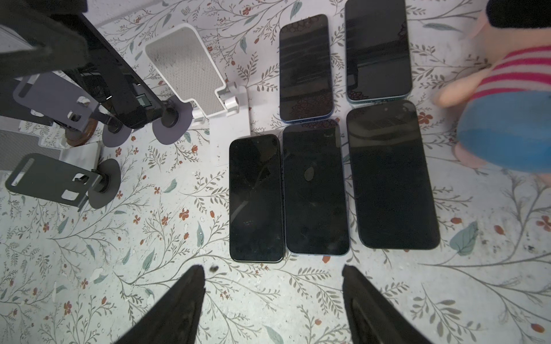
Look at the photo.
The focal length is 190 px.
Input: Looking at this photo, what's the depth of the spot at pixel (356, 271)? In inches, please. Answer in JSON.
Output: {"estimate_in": 3.4}
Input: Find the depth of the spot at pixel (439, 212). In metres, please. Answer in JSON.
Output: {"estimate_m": 0.191}
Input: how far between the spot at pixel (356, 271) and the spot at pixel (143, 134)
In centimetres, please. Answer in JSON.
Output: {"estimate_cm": 38.9}
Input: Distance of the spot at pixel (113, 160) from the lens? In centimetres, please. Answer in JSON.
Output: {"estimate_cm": 35.6}
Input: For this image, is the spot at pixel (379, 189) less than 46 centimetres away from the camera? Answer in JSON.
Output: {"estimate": true}
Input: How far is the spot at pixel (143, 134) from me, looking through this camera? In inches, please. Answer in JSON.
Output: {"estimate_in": 13.7}
